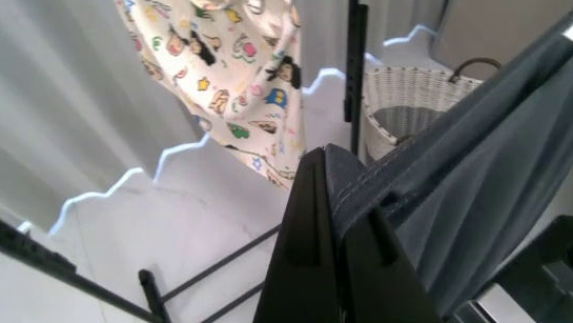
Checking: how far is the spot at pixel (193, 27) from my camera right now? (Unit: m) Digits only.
0.51
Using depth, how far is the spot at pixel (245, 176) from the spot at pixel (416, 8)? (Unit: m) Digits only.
1.19
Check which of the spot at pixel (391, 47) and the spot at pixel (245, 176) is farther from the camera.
spot at pixel (391, 47)
